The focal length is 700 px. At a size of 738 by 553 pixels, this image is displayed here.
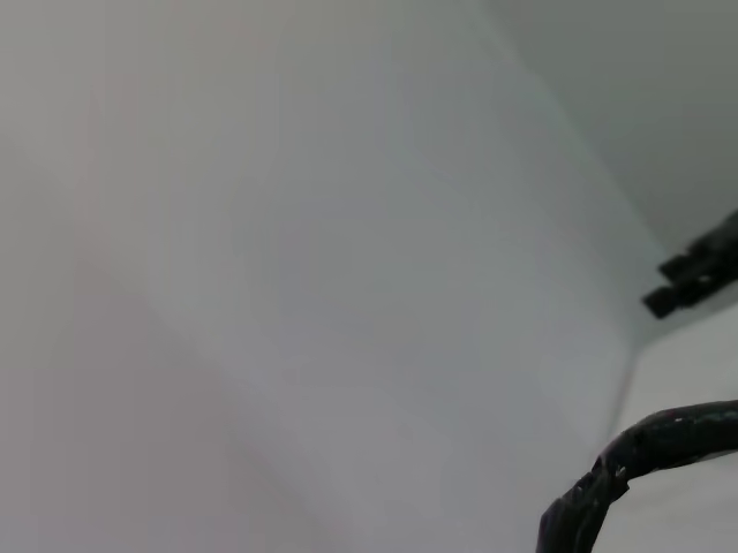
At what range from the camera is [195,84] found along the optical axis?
0.475 meters

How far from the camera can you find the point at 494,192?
2.380ft

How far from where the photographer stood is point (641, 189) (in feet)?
2.887

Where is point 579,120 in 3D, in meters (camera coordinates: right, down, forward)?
(0.270, -0.198, 0.875)

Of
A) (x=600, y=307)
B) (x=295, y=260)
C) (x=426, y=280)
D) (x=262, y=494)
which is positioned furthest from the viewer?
(x=600, y=307)

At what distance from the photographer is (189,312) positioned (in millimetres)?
397

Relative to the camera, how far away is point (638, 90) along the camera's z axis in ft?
2.720

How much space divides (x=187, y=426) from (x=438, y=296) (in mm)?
274

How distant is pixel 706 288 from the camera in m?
0.502

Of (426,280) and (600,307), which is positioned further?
(600,307)

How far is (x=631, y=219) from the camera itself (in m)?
0.903

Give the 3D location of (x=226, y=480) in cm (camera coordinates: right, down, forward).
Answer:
(-7.0, 10.6, 36.9)

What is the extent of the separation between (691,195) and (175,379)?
2.335 feet

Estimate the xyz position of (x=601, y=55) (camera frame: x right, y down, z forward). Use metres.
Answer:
(0.277, -0.259, 0.818)

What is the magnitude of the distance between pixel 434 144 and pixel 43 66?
37.8cm

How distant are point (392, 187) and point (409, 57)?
180 millimetres

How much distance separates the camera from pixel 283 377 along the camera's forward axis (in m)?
0.427

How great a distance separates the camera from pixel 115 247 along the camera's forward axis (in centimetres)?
37.9

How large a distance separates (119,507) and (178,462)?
3.9 cm

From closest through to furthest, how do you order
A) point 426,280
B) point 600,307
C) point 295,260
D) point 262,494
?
point 262,494 < point 295,260 < point 426,280 < point 600,307

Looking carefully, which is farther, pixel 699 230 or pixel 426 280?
pixel 699 230

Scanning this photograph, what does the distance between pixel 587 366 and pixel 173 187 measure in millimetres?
474

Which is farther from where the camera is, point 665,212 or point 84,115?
point 665,212
